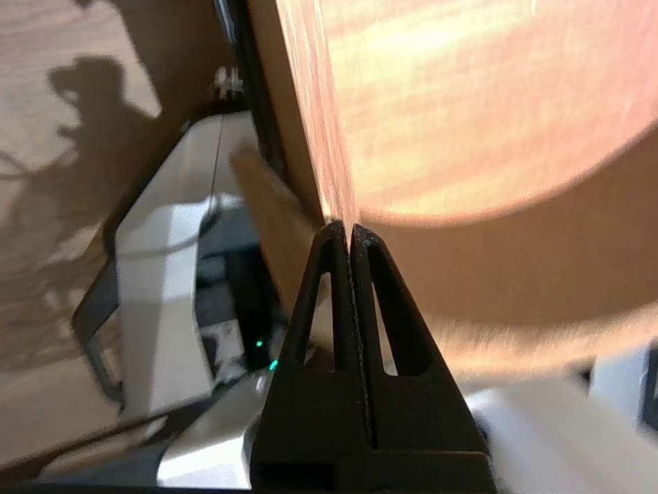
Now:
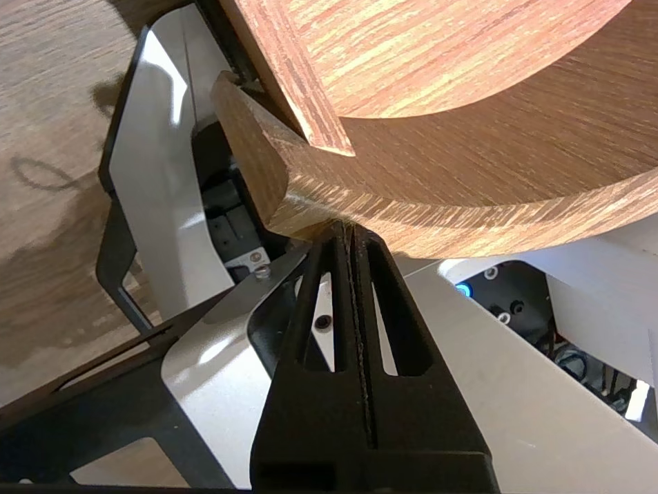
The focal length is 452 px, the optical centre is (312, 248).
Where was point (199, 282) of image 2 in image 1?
[169, 346]
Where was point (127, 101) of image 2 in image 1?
[154, 176]
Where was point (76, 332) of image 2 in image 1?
[18, 358]
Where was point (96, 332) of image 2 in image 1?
[38, 361]
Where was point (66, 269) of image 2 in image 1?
[27, 295]
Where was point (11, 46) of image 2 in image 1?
[38, 84]
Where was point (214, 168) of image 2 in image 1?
[213, 250]
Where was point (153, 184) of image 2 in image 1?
[153, 253]
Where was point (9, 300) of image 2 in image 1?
out of view
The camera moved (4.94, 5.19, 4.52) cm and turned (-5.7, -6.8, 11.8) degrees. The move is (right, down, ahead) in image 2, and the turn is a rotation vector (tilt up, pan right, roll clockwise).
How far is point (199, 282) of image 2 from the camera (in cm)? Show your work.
Match in image 1: (169, 346)
Lens distortion: small
With the camera's turn undone = (169, 346) rotated by (5.7, 6.8, -11.8) degrees = (245, 318)
Shift in x = 245 − 199 = 46 px
Pixels from centre = 245 − 312 = -67 px
Depth = (focal length × move right − pixels from centre × move ahead) / shift = (452 × 4.94 − (-67) × 4.52) / 46 = (2232.88 − (-302.84)) / 46 = 2535.72 / 46 = 55.1 cm
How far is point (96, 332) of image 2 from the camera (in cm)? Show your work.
Match in image 1: (38, 361)
Lens distortion: small
With the camera's turn undone = (38, 361) rotated by (5.7, 6.8, -11.8) degrees = (133, 353)
Shift in x = 133 − 96 = 37 px
Pixels from centre = 133 − 312 = -179 px
Depth = (focal length × move right − pixels from centre × move ahead) / shift = (452 × 4.94 − (-179) × 4.52) / 37 = (2232.88 − (-809.08)) / 37 = 3041.96 / 37 = 82.2 cm
